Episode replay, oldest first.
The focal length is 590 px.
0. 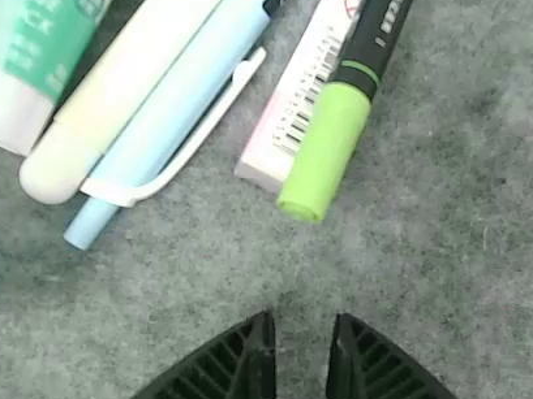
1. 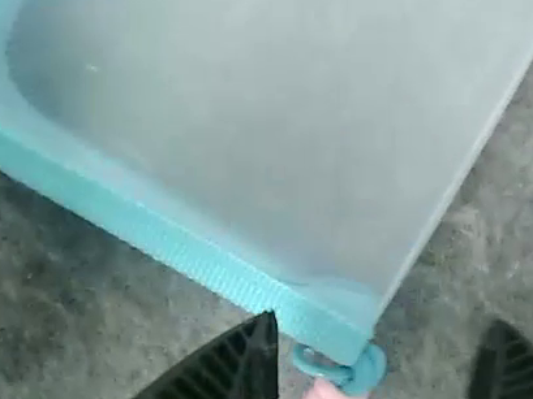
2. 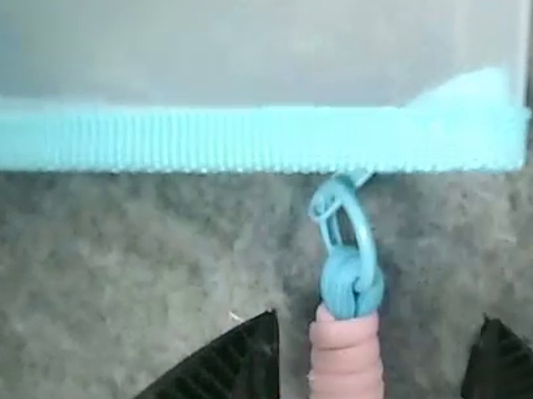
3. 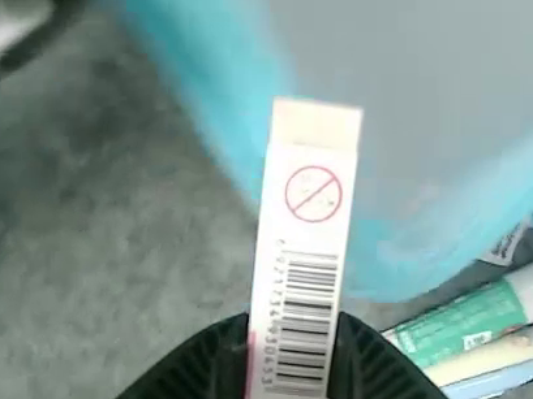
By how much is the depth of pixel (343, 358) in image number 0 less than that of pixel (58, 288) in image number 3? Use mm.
126mm

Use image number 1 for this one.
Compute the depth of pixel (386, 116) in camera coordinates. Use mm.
Around 167mm

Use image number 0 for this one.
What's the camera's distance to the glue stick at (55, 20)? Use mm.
Around 136mm

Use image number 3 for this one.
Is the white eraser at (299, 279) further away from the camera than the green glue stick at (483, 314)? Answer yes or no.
No

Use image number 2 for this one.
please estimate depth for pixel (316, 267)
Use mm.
Around 137mm

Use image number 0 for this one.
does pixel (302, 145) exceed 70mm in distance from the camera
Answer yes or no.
Yes

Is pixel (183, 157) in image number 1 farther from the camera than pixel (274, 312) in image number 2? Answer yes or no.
Yes

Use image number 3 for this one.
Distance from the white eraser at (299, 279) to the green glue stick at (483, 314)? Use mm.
Around 129mm

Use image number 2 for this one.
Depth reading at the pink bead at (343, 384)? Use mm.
Around 118mm

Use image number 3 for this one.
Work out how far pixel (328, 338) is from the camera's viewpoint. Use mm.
Around 117mm

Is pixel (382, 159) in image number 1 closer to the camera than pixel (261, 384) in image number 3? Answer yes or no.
No

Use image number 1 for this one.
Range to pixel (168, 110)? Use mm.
Around 174mm

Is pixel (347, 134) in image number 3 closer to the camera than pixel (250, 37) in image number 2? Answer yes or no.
Yes

